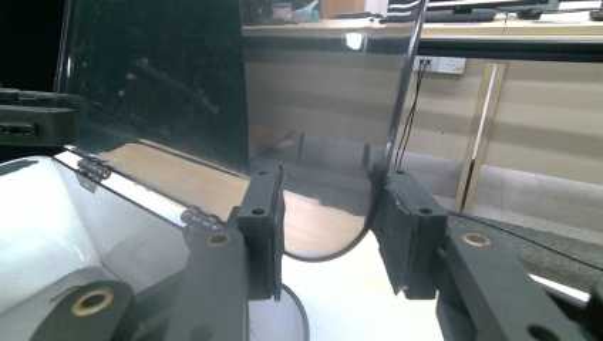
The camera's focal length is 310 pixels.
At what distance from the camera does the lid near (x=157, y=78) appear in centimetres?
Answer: 17.2 centimeters
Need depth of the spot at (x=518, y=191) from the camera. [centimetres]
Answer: 139.5 centimeters
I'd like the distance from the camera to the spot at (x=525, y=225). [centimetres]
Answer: 125.2 centimeters
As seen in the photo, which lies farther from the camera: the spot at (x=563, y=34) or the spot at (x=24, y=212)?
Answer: the spot at (x=563, y=34)
